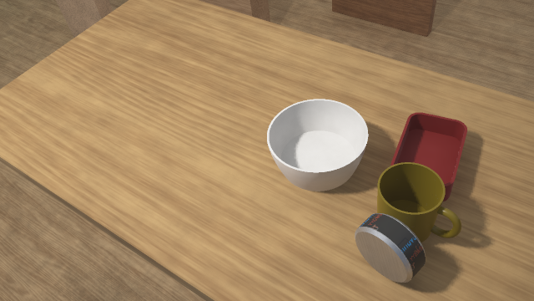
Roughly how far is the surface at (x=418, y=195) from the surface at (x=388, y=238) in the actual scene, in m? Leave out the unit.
0.136
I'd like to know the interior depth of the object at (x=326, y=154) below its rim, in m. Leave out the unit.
0.055
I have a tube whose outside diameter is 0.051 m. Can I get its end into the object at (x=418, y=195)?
yep
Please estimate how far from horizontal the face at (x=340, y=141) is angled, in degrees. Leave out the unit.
1
